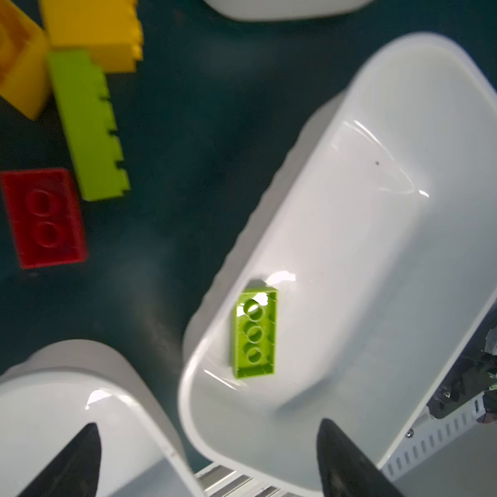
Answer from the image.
Of the hollow-side-up green lego at column 255, row 307 and the green brick at column 78, row 78, the object located closer to the end-effector's fingertips is the hollow-side-up green lego.
For the yellow brick at column 97, row 26 and the red lego at column 42, row 206, the object farther from the fingertips of the gripper is the yellow brick.
